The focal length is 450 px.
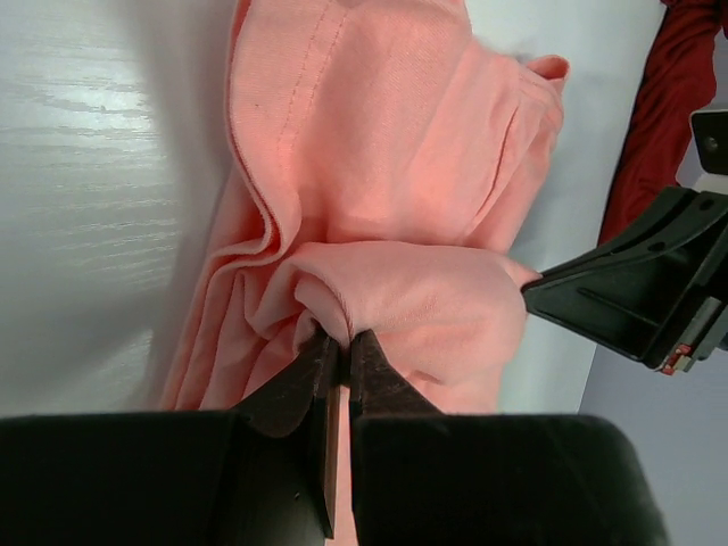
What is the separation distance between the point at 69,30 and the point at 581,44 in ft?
1.07

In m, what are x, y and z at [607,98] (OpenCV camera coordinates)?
(0.214, -0.161, 0.392)

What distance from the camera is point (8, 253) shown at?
101mm

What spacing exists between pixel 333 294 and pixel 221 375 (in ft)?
0.17

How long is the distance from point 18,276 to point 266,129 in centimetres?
7.2

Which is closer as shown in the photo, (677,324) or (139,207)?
(139,207)

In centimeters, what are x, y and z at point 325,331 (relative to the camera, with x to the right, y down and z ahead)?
(-1.2, 1.5, 13.0)

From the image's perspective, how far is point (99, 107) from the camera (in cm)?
10.7

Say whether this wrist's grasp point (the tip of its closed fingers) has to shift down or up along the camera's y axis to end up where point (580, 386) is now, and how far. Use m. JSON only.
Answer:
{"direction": "down", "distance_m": 0.154}

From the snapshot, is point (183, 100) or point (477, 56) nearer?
point (183, 100)

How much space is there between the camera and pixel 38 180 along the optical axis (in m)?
0.10

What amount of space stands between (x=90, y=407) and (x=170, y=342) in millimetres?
28

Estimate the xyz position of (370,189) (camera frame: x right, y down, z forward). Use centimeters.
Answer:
(0.1, -3.0, 14.6)

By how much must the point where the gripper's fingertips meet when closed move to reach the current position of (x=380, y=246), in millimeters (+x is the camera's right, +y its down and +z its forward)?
(10, -27, 1)

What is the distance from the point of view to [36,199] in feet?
0.34

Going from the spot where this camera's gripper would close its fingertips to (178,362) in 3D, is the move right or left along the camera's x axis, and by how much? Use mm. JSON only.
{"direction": "left", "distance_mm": 55}

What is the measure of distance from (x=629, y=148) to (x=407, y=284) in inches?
17.71

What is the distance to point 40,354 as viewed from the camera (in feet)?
0.37

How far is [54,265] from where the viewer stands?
0.11m

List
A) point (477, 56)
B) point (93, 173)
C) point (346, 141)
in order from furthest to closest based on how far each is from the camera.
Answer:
1. point (477, 56)
2. point (346, 141)
3. point (93, 173)

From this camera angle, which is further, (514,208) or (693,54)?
(693,54)

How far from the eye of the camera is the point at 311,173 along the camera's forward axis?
0.470 ft

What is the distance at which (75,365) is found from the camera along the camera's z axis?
0.394ft

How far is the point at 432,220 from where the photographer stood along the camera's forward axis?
20.1 cm

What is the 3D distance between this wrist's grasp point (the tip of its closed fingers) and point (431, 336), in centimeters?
3.0

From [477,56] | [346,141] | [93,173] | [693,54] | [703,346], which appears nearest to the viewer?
[93,173]

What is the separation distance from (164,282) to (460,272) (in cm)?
10.3
